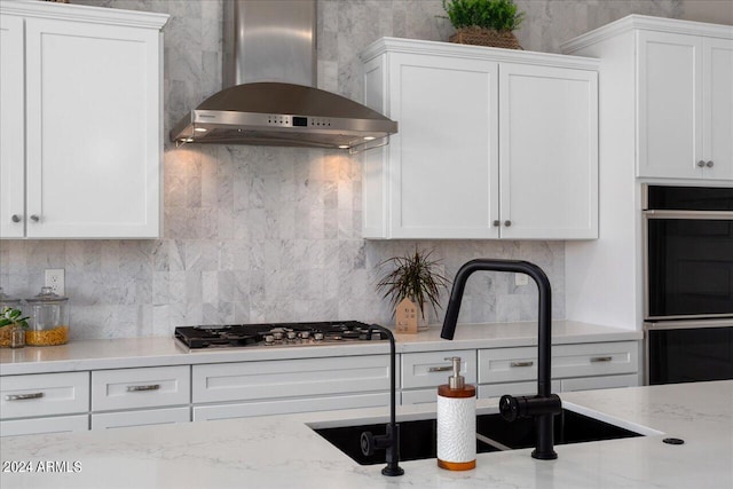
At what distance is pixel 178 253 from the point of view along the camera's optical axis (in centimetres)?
374

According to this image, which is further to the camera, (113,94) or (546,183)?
(546,183)

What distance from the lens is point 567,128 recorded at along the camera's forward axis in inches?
162

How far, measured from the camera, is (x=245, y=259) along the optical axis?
3.85 meters

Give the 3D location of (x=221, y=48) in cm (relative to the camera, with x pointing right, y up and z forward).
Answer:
(-70, 95, 382)

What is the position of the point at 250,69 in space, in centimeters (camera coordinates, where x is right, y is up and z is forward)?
(-52, 79, 356)

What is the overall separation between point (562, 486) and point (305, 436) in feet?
2.07

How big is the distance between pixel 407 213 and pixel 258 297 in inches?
32.9

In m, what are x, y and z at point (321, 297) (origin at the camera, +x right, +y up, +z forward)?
(-0.23, -0.27, 3.99)

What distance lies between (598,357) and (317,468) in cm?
256

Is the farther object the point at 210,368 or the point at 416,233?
the point at 416,233

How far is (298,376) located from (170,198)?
1079mm

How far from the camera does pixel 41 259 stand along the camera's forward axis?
352 centimetres

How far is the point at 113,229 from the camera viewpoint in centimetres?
329

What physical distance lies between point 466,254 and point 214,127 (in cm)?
164

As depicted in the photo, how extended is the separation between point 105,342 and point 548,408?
240cm

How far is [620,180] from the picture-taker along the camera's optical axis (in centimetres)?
404

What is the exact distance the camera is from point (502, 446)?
2.05 m

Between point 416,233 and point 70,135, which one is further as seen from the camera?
point 416,233

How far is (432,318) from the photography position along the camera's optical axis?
418 cm

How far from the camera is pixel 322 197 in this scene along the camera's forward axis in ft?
13.1
